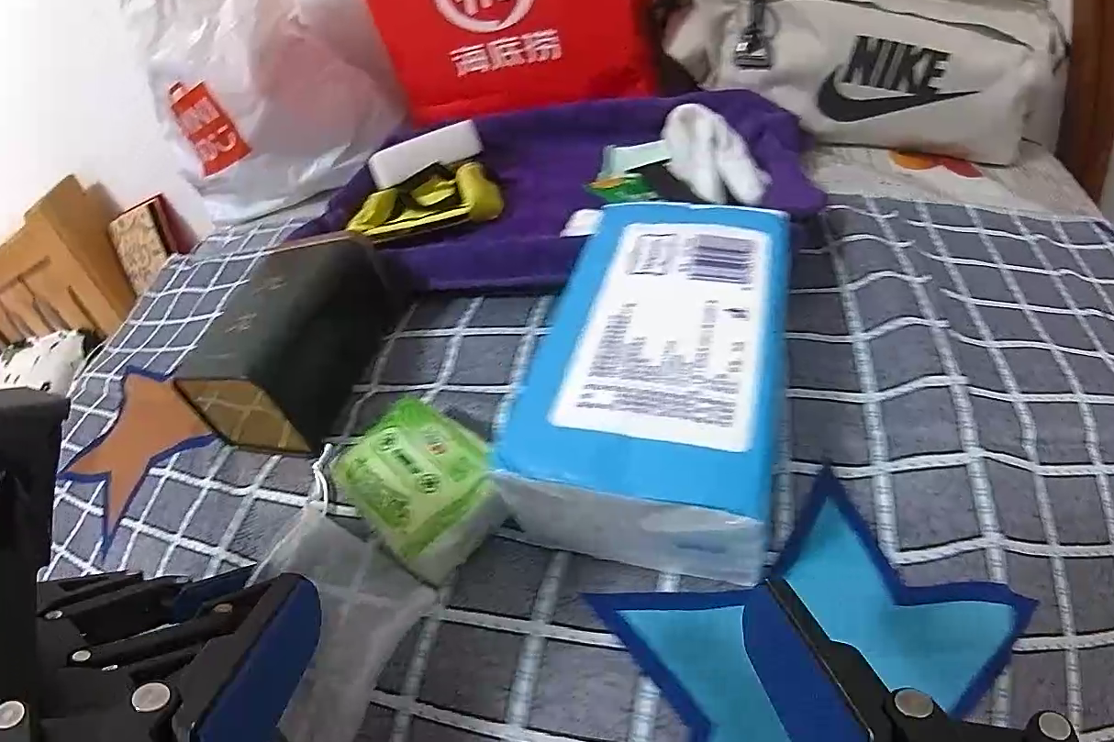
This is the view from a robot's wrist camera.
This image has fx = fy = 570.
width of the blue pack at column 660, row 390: 3.6 inches.
